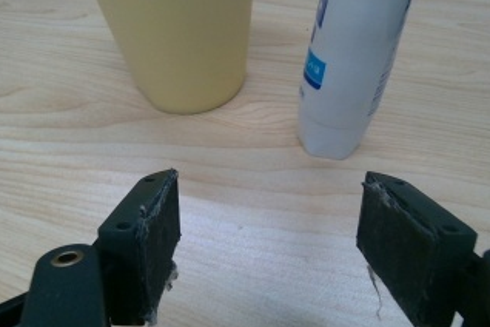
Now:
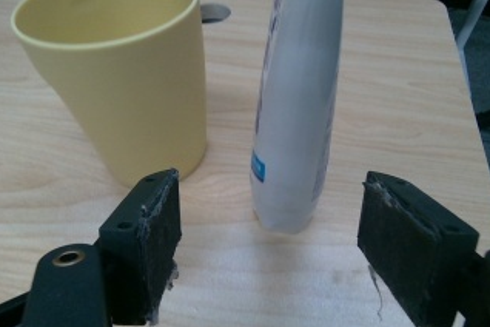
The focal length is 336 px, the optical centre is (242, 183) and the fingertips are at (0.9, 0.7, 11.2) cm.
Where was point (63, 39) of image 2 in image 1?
out of view
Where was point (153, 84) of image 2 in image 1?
out of view
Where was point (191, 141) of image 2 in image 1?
[231, 74]
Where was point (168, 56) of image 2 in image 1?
out of view
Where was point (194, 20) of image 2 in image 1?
out of view
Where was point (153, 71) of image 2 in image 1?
out of view
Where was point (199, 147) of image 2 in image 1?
[238, 78]
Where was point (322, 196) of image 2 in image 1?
[371, 126]
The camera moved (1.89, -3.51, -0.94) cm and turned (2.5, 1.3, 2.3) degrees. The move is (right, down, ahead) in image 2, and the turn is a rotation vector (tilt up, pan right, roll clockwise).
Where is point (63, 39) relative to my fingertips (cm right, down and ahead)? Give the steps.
Same point in image 1: out of view, so can't triangulate
Depth ≈ 18.3 cm
Right of the camera = (x - centre x) * depth / focal length = (63 - 242) * 18.3 / 336 = -9.7 cm
Down from the camera = (y - centre y) * depth / focal length = (39 - 183) * 18.3 / 336 = -7.8 cm
Offset = (right, down, depth) - fingertips = (-9.7, -7.8, 18.3) - (0.9, 0.7, 11.2) = (-10.6, -8.5, 7.1) cm
Between the fingers? no
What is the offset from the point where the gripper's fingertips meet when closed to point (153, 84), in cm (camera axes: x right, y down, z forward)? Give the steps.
Same point in image 1: out of view, so can't triangulate
Depth ≈ 15.0 cm
Right of the camera = (x - centre x) * depth / focal length = (153 - 242) * 15.0 / 336 = -4.0 cm
Down from the camera = (y - centre y) * depth / focal length = (84 - 183) * 15.0 / 336 = -4.4 cm
Offset = (right, down, depth) - fingertips = (-4.0, -4.4, 15.0) - (0.9, 0.7, 11.2) = (-4.9, -5.1, 3.8) cm
Between the fingers? no
